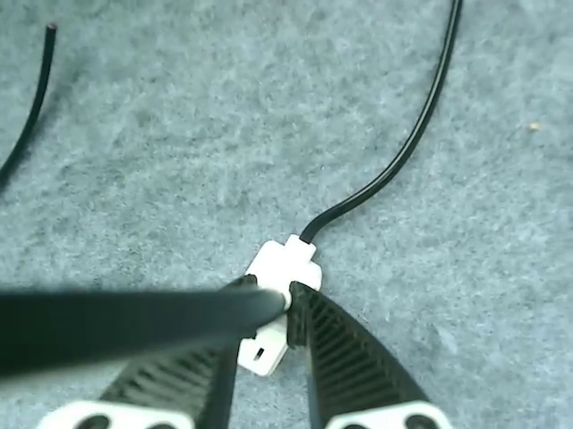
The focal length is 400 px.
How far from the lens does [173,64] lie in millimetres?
162

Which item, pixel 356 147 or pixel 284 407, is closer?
pixel 356 147

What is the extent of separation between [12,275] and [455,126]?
209mm

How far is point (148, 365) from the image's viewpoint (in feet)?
0.28

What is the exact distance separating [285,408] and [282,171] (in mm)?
109

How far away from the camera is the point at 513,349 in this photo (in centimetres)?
16.3

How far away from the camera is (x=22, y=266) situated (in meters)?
0.19

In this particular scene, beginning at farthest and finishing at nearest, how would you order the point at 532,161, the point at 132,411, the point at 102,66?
the point at 102,66
the point at 532,161
the point at 132,411

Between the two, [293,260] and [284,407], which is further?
[284,407]

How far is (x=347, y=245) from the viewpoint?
0.542 feet

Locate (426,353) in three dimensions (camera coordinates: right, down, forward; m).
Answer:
(0.054, 0.058, 0.169)

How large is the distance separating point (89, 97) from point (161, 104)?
0.105 ft

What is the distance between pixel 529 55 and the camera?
0.461 feet

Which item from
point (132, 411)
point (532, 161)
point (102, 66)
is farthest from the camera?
point (102, 66)

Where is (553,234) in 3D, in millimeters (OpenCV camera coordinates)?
(96, 7, 151)

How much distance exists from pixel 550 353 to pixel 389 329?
6.3 cm

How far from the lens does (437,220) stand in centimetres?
15.7

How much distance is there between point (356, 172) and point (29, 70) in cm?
14.6

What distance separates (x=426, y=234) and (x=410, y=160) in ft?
0.10

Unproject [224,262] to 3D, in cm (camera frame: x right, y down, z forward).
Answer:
(-3.1, 2.1, 17.6)

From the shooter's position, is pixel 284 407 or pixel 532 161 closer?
pixel 532 161

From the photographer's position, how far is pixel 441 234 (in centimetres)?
15.8

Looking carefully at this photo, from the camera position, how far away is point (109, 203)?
0.587 feet
